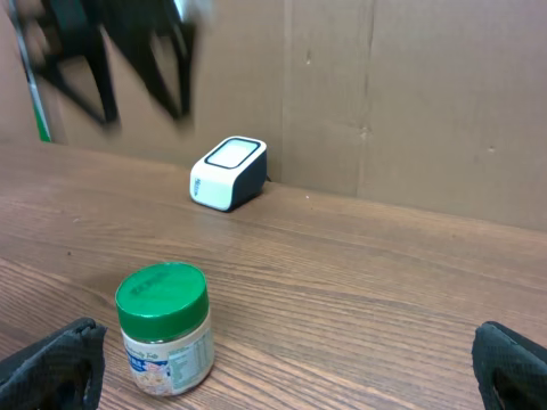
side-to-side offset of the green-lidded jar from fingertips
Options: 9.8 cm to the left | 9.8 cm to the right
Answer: 9.8 cm to the left
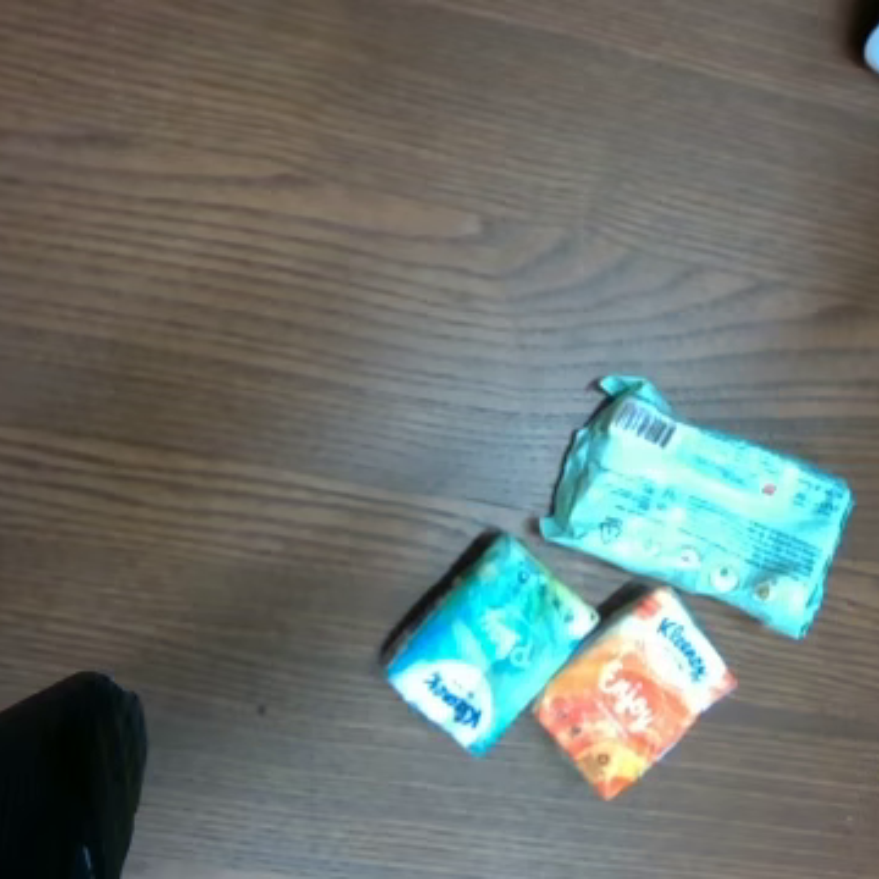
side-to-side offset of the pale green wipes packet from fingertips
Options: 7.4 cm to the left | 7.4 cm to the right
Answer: 7.4 cm to the right
